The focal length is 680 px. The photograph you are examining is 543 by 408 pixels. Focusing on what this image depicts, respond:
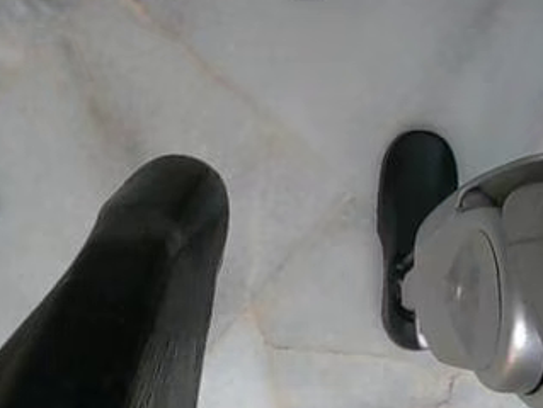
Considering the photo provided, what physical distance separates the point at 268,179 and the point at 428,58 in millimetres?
185

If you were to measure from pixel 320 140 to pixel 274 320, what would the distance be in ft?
0.57

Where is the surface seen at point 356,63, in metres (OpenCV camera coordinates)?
(0.079, -0.129, 0.611)

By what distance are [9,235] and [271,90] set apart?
28.6cm

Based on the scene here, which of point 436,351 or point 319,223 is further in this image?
point 319,223

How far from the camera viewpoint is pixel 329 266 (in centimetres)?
63.5

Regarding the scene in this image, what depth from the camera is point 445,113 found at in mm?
607

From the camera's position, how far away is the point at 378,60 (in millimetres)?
608

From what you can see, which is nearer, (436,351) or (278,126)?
(436,351)

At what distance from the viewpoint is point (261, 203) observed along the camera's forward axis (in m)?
0.64

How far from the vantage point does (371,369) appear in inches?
25.16

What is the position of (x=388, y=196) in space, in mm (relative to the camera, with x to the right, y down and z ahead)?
(106, -7, 602)

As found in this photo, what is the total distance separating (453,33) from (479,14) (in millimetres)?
29

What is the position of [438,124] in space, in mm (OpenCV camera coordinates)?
(154, -73, 609)

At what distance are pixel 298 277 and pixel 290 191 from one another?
8.2 cm

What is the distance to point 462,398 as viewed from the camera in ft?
2.07

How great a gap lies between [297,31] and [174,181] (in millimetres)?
544

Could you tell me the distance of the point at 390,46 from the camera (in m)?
0.61

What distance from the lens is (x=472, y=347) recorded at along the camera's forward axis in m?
0.28

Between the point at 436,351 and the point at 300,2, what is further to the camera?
the point at 300,2

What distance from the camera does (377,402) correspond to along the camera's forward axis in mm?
641
